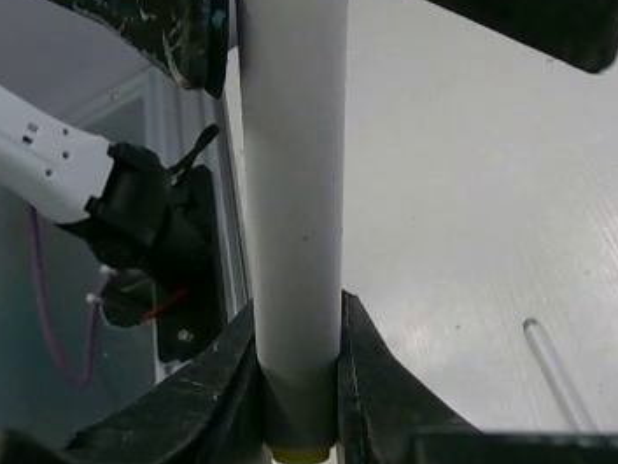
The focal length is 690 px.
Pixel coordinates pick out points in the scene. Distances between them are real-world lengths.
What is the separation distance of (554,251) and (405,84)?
22.4 cm

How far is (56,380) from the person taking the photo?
67.5cm

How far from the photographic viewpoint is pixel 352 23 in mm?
706

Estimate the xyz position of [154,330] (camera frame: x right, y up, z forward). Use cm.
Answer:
(-14.0, -8.9, 63.0)

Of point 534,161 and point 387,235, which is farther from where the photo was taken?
point 387,235

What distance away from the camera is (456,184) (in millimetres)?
558

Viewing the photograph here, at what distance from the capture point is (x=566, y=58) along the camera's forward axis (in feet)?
0.343

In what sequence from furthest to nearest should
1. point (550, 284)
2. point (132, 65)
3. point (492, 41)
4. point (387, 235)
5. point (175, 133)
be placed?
point (132, 65)
point (175, 133)
point (492, 41)
point (387, 235)
point (550, 284)

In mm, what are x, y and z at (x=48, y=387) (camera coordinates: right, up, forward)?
(-253, -151, 675)

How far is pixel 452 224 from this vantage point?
1.777 ft

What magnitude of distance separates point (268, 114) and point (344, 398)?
3.8 centimetres

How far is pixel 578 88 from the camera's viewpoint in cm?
54.1

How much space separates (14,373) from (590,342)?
555 millimetres

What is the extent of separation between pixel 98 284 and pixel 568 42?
25.77 inches

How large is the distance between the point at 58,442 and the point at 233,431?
2.029ft

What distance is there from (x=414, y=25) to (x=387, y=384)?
2.024 feet

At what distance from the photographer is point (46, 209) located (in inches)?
20.53

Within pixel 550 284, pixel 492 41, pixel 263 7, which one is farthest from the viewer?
pixel 492 41

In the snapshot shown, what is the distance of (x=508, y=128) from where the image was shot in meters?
0.557

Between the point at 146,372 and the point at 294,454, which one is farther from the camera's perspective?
the point at 146,372

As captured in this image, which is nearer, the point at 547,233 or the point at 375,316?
the point at 547,233

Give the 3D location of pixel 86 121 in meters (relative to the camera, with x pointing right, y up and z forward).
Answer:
(-0.272, 0.135, 0.849)

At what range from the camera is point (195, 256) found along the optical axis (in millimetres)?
623
